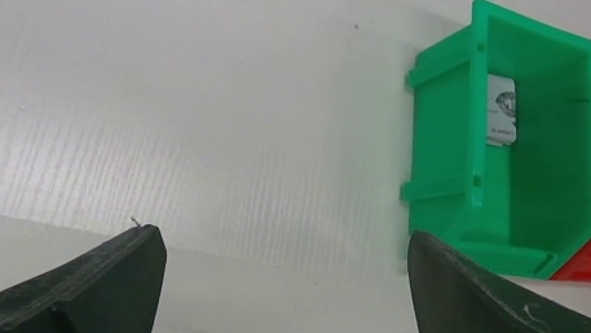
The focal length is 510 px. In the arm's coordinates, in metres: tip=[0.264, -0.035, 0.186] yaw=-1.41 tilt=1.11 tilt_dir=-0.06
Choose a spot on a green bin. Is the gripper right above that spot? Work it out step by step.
Green bin: pixel (516, 205)
Going straight down, the gripper lands at: (176, 250)
Offset right in the picture ≈ 0.273 m
Offset up in the picture ≈ 0.044 m
Picture right, in the arm's axes = (cos(yaw), sin(yaw)) = (cos(-1.41), sin(-1.41)) = (0.160, -0.987)
Picture up, in the arm's axes = (-sin(yaw), cos(yaw)) = (0.987, 0.160)
Move = offset right * picture right + offset up * picture up = 0.273 * (0.160, -0.987) + 0.044 * (0.987, 0.160) = (0.087, -0.262) m
New position = tip + move = (0.264, -0.035) + (0.087, -0.262) = (0.351, -0.297) m
Length of the move = sqrt(0.087^2 + (-0.262)^2) = 0.276 m
Lined up (within 0.02 m)? 0.276 >= 0.02, so no
